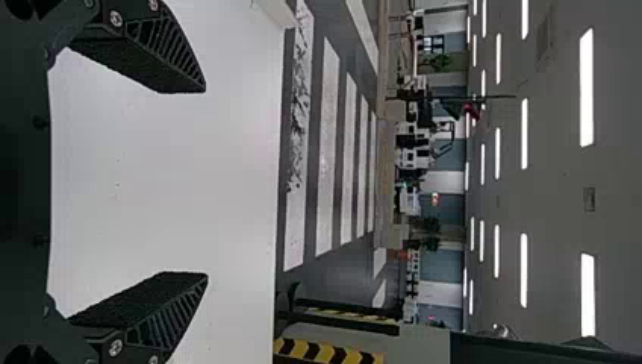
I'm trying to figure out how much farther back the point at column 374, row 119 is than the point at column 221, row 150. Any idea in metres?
by 5.86 meters
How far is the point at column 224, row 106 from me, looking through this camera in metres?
I'd say 0.53 meters.
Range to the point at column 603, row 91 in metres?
3.24 meters from the camera.
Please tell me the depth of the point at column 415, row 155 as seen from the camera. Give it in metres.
Approximately 9.33 meters.
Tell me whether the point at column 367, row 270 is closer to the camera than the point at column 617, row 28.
No.
